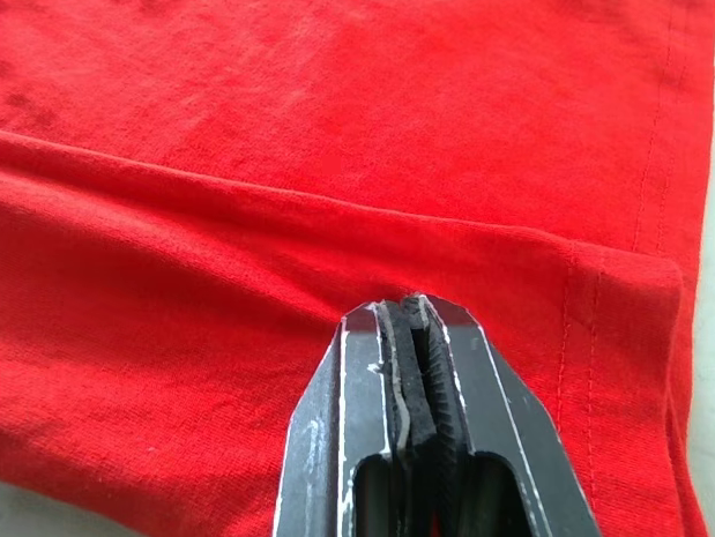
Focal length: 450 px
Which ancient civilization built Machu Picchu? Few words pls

the Inca

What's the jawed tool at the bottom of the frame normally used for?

gripping and moving objects

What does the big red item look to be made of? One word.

fabric

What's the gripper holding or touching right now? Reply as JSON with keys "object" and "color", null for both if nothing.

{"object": "cloth", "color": "red"}

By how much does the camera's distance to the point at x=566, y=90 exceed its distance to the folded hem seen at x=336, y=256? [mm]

Measured from the camera, the point at x=566, y=90 sits behind the folded hem seen at x=336, y=256 by 33 millimeters.

